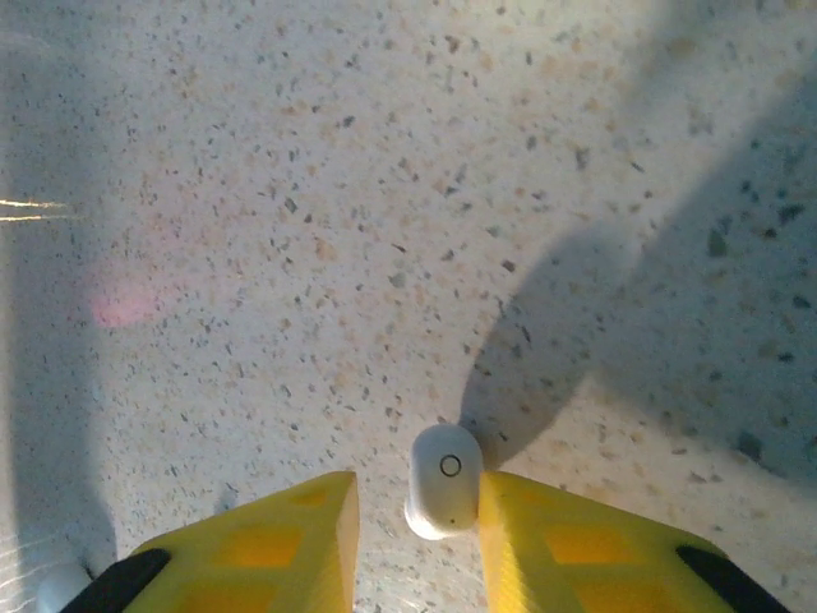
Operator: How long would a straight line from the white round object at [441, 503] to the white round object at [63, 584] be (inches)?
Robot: About 10.3 in.
